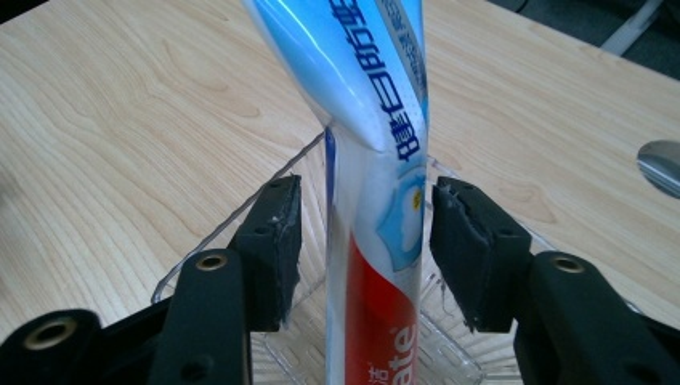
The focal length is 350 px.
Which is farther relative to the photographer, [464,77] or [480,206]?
[464,77]

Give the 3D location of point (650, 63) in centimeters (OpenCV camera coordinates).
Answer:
(107.5, -44.6, 119.9)

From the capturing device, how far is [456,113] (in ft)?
0.876

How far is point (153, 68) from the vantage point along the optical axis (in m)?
0.307

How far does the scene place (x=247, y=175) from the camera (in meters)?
0.246

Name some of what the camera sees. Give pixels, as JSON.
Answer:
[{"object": "clear plastic container", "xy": [239, 217]}]

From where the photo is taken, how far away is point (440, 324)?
0.193 m

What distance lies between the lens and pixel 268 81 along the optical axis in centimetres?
29.3

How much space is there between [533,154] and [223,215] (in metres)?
0.218

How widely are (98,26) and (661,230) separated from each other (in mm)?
490

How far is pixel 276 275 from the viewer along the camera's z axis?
7.5 cm

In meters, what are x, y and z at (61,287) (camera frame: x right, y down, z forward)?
(-0.171, 0.059, 0.212)

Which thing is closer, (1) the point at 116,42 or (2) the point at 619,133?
(2) the point at 619,133

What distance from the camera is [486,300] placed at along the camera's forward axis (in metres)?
0.076

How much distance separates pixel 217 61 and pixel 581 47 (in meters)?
0.315

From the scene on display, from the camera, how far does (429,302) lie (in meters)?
0.199

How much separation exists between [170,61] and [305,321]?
0.257 m

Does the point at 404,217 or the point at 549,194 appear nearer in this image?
the point at 404,217
